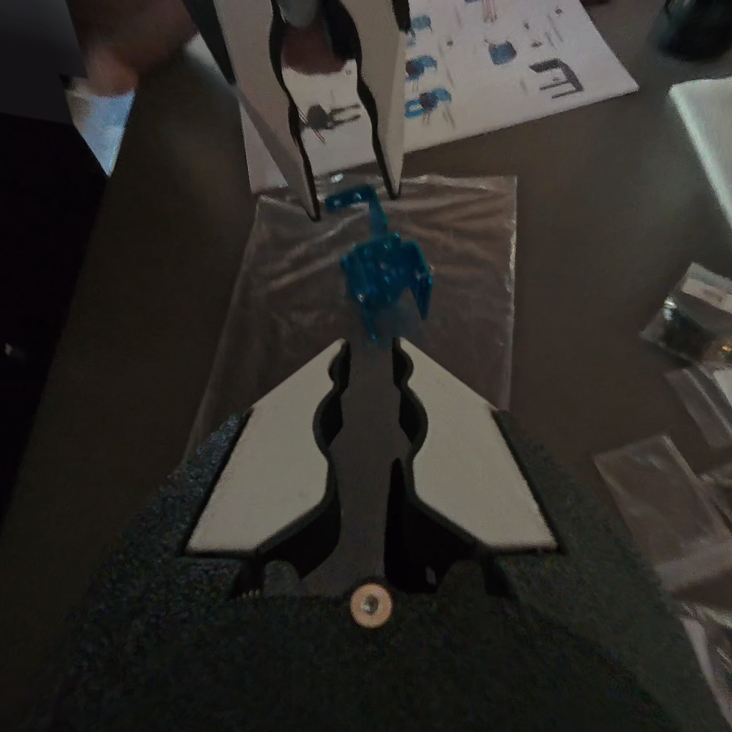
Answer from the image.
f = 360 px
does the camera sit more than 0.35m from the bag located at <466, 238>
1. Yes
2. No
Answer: 2.
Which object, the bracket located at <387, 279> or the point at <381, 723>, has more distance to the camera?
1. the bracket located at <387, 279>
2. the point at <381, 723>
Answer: 1.
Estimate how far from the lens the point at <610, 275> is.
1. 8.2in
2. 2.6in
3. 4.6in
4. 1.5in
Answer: 1.
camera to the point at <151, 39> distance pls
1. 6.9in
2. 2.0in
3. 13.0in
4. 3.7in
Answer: 3.
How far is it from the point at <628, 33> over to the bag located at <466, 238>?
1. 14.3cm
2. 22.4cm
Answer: 2.
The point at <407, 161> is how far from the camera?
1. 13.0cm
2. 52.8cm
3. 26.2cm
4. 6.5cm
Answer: 3.
